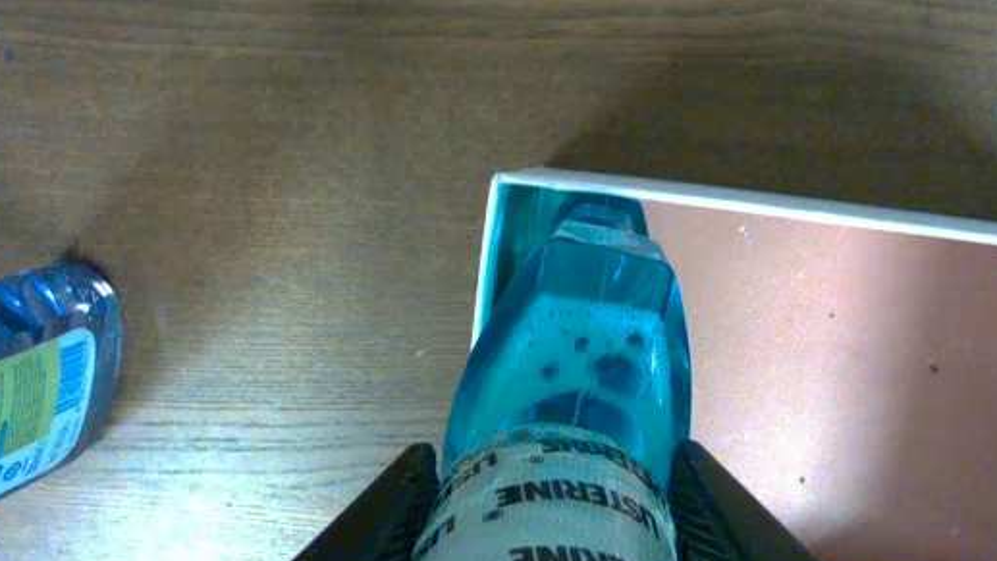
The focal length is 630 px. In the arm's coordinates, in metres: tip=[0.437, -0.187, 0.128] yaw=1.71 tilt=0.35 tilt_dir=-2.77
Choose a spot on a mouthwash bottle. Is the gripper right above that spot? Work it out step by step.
Mouthwash bottle: at (548, 529)
Where the gripper would land: (589, 303)
Error right in the image ≈ 0.001 m
Error up in the image ≈ 0.007 m, after correcting for the viewing angle (in raw pixels, the point is below the landing spot)
Image right, in the arm's axes = (cos(yaw), sin(yaw)) = (cos(1.71), sin(1.71)) = (-0.139, 0.990)
Image up, in the arm's axes = (-sin(yaw), cos(yaw)) = (-0.990, -0.139)
Move = error right × image right + error up × image up = 0.001 × (-0.139, 0.990) + 0.007 × (-0.990, -0.139) = (-0.007, 0.000) m
Target = tip + move = (0.437, -0.187) + (-0.007, 0.000) = (0.430, -0.187) m
Distance to move = √((-0.007)² + 0.000²) = 0.007 m
Lined up (within 0.02 m)? 0.007 < 0.02, so yes
